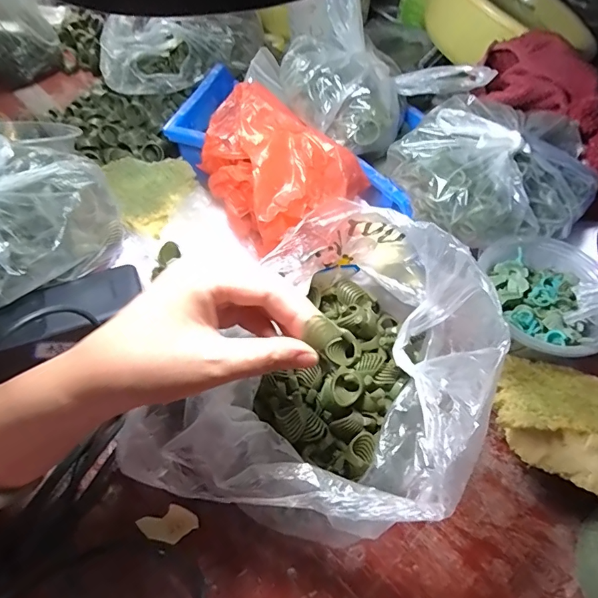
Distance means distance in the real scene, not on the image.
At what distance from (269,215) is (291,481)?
0.690 ft

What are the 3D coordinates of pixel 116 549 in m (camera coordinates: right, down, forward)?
(-0.123, 0.168, 0.291)

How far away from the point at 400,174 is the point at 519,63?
0.185 meters

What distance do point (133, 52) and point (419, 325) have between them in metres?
0.501

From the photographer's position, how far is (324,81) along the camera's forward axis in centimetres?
38.0

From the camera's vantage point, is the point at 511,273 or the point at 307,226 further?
the point at 511,273

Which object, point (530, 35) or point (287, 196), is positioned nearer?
point (287, 196)

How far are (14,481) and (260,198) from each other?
253 mm

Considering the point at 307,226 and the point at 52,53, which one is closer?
the point at 307,226

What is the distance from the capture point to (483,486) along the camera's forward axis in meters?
0.327

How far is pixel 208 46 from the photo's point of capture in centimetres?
55.5

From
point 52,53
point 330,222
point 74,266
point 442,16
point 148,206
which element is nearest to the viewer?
point 330,222

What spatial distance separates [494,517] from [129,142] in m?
0.522

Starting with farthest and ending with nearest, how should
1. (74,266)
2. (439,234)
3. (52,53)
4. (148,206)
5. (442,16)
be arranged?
1. (52,53)
2. (442,16)
3. (148,206)
4. (74,266)
5. (439,234)

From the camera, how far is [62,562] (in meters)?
0.284

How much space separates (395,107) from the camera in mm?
410

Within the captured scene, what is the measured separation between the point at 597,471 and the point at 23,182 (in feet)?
1.527

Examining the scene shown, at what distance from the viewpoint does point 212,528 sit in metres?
0.306

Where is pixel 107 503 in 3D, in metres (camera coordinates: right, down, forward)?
(-0.138, 0.147, 0.312)

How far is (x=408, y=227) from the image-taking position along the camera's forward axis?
28.7 centimetres

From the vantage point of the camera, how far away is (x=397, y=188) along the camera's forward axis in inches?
15.78

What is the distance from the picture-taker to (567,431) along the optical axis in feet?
0.914

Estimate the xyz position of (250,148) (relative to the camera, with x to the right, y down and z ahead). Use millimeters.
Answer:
(-40, -125, 361)
